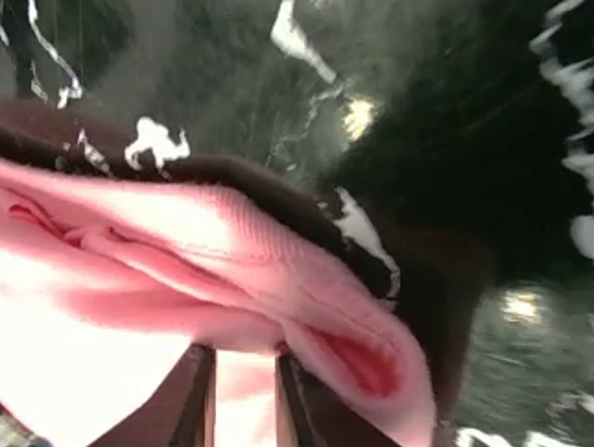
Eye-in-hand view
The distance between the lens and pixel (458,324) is 4.6in.
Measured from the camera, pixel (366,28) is 3.3in away.
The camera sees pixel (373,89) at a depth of 3.5in.
